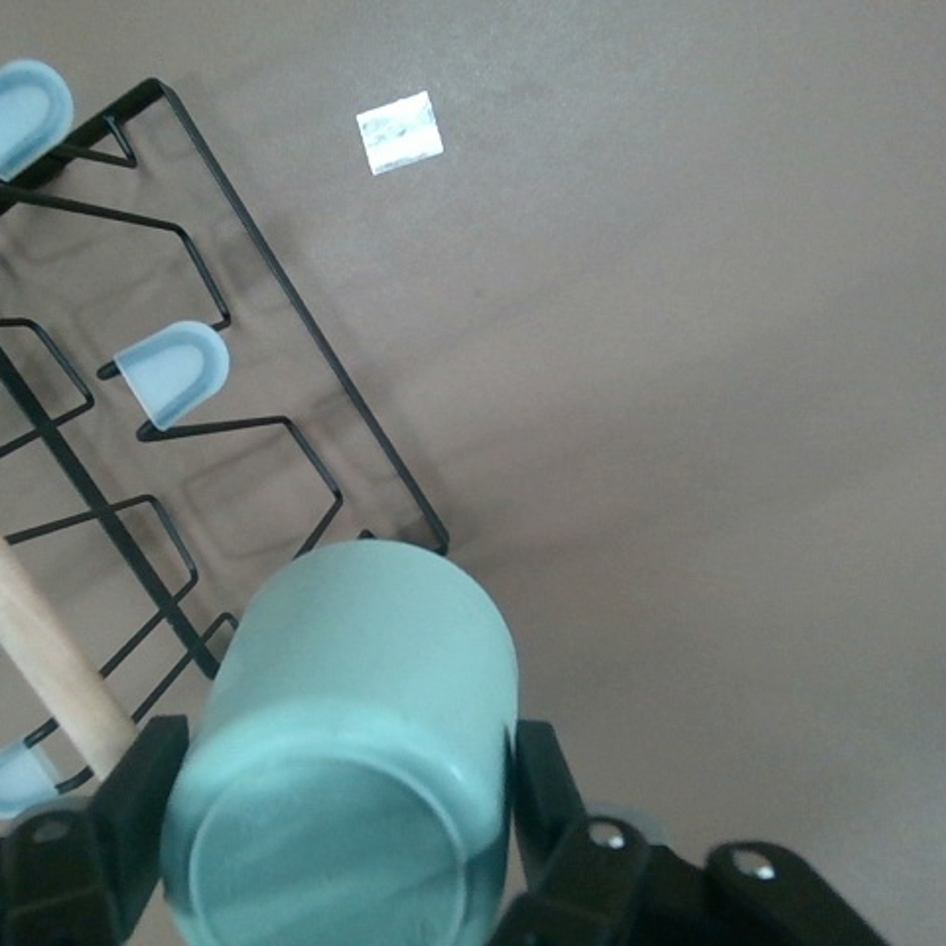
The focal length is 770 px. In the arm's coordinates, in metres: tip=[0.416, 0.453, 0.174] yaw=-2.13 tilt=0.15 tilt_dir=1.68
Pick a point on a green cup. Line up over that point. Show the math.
Green cup: at (343, 761)
Where the gripper would land: (356, 753)
Offset right in the picture ~ 0.005 m
Offset up in the picture ~ 0.021 m
Picture right, in the arm's axes = (cos(yaw), sin(yaw)) = (cos(-2.13), sin(-2.13)) = (-0.531, -0.848)
Picture up, in the arm's axes = (-sin(yaw), cos(yaw)) = (0.848, -0.531)
Move = offset right * picture right + offset up * picture up = 0.005 * (-0.531, -0.848) + 0.021 * (0.848, -0.531) = (0.015, -0.015) m
New position = tip + move = (0.416, 0.453) + (0.015, -0.015) = (0.431, 0.438) m
Length of the move = sqrt(0.015**2 + (-0.015)**2) = 0.021 m
Lined up before the move (within 0.02 m)? 0.021 >= 0.02, so no
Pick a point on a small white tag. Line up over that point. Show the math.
Small white tag: at (403, 135)
Where the gripper would land: (356, 753)
Offset right in the picture ~ -0.008 m, after correcting for the viewing angle (in raw pixels, the point is right of the landing spot)
Offset up in the picture ~ 0.163 m
Picture right, in the arm's axes = (cos(yaw), sin(yaw)) = (cos(-2.13), sin(-2.13)) = (-0.531, -0.848)
Picture up, in the arm's axes = (-sin(yaw), cos(yaw)) = (0.848, -0.531)
Move = offset right * picture right + offset up * picture up = -0.008 * (-0.531, -0.848) + 0.163 * (0.848, -0.531) = (0.142, -0.080) m
New position = tip + move = (0.416, 0.453) + (0.142, -0.080) = (0.558, 0.373) m
Length of the move = sqrt(0.142**2 + (-0.080)**2) = 0.163 m
Lined up before the move (within 0.02 m)? 0.163 >= 0.02, so no
